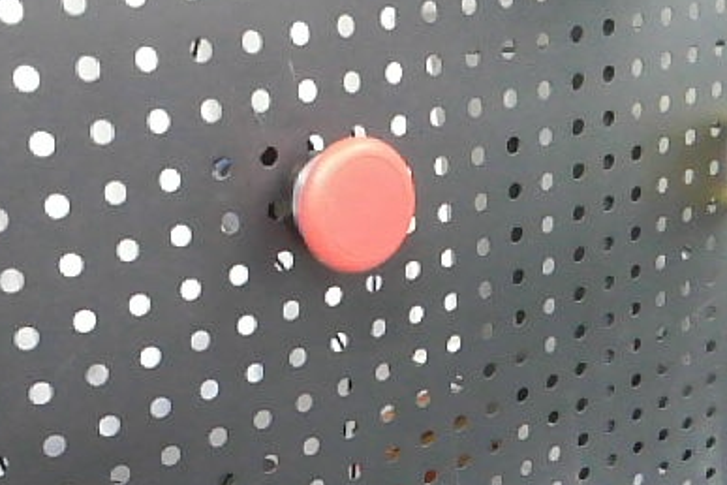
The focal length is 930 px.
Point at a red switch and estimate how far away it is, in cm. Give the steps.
Position in the image: (354, 192)
Edges: (354, 138), (354, 271)
Size in pixels = 271 - 138 = 133 px
Real size ≈ 3.7 cm
Depth = focal length × real size / size in pixels = 930 × 3.7 / 133 = 25.9 cm
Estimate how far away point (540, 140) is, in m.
0.326
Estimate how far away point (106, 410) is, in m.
0.262
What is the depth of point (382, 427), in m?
0.316
